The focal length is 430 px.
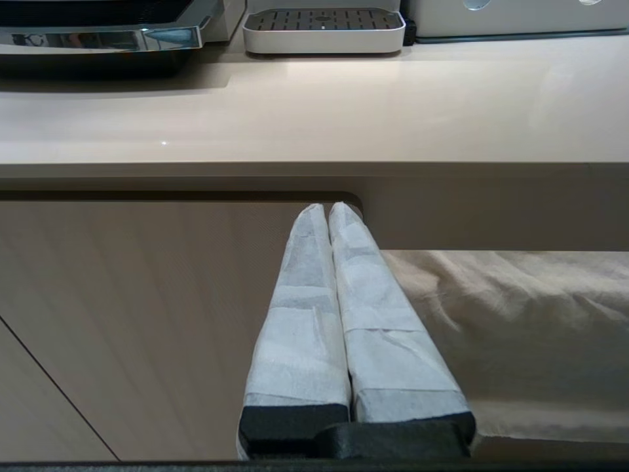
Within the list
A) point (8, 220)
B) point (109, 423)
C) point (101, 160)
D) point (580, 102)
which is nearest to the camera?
point (101, 160)

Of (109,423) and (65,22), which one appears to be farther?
(109,423)

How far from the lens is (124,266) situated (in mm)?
412

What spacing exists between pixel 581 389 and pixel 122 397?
28.46 inches

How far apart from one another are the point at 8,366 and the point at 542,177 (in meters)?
0.677

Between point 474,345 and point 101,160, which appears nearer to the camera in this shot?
point 101,160

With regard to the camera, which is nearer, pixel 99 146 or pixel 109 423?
pixel 99 146

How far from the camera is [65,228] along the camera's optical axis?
0.380m

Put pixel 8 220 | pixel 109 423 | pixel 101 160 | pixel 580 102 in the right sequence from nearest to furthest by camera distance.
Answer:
pixel 101 160 < pixel 8 220 < pixel 580 102 < pixel 109 423

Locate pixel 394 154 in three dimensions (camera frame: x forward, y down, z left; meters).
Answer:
(0.348, -0.066, -0.065)

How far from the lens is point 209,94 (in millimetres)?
430

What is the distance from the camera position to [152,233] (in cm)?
38.2

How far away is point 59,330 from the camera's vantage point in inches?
19.37

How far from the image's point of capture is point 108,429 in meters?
0.684

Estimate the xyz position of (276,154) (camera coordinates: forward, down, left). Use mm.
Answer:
(346, -66, 31)

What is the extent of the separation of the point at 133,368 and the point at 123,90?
347mm

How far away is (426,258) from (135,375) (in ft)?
1.504

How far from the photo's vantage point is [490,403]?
705mm

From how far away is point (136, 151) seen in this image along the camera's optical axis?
35.0 centimetres

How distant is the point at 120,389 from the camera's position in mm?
587

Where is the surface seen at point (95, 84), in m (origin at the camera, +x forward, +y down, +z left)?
(0.450, -0.165, 0.238)

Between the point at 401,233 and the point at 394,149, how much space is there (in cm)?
8.5

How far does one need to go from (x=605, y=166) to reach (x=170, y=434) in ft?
2.294
